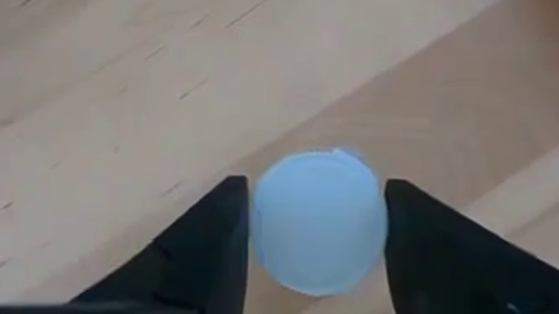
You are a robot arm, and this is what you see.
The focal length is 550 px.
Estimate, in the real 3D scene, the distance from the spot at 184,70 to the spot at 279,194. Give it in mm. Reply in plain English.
In the real scene, the spot at 184,70 and the spot at 279,194 are separated by 78 mm, point to point.
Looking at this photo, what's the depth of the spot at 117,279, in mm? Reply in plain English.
The spot at 117,279 sits 67 mm from the camera.
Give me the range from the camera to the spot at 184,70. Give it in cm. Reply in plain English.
The spot at 184,70 has a depth from the camera of 16.7 cm.
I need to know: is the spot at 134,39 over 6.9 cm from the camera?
yes
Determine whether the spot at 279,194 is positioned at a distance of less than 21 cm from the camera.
yes
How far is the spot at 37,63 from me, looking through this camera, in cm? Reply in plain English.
The spot at 37,63 lies at roughly 16.7 cm from the camera.
